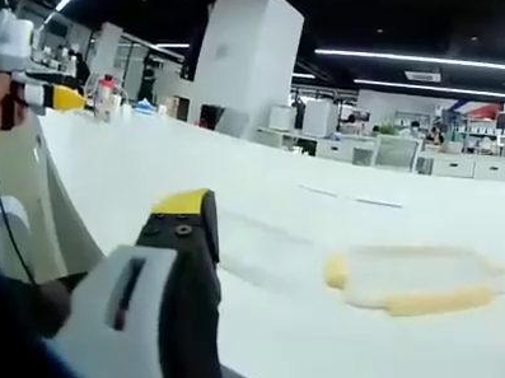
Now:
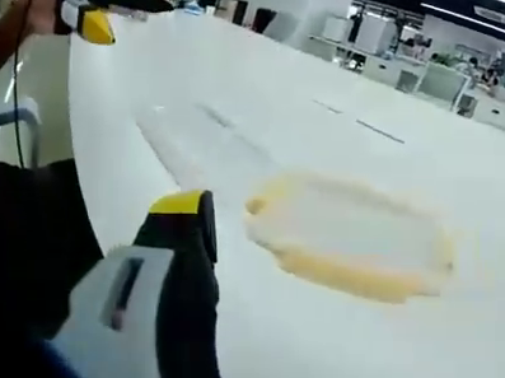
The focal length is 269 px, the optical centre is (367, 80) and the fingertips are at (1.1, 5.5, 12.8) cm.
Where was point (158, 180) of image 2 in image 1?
[232, 286]
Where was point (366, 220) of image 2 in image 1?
[424, 266]
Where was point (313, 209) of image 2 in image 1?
[379, 270]
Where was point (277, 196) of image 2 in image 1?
[347, 270]
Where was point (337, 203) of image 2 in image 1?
[393, 261]
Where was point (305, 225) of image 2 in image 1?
[385, 283]
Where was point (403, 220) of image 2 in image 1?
[451, 259]
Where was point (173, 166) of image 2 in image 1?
[240, 271]
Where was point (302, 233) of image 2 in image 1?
[387, 288]
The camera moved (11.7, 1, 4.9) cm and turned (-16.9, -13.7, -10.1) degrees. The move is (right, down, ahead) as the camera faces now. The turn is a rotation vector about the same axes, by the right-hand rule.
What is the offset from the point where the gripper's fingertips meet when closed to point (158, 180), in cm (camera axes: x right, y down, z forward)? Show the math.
In image 1: (232, 286)
Lens distortion: too large to triangulate
Depth ≈ 20.8 cm
Right of the camera ≈ -22.4 cm
Down from the camera ≈ 10.6 cm
From the fingertips = (right, down, depth) - fingertips = (-22.4, 10.6, 20.8) - (1.1, 5.5, 12.8) = (-23.5, 5.1, 8.0) cm
Would the fingertips close on that exact spot? no
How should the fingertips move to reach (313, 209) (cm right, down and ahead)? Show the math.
In image 1: (379, 270)
Lens distortion: significant, but it mostly cancels in the depth
Corrected for the turn = (379, 270) rotated by (16.9, 13.7, 10.1) degrees = (415, 177)
Parallax in x = 415 - 313 = 102 px
Pixels from centre = 415 - 367 = 48 px
Depth = (focal length · move right - pixels from centre · move ahead) / parallax = (269 · 11.7 - 48 · 4.9) / 102 = (3147.3 - 235.2) / 102 = 2912.1 / 102 = 28.6 cm
Right of the camera ≈ -6.3 cm
Down from the camera ≈ 15.1 cm
From the fingertips = (right, down, depth) - fingertips = (-6.3, 15.1, 28.6) - (1.1, 5.5, 12.8) = (-7.4, 9.6, 15.8) cm
Would the fingertips close on that exact spot? no
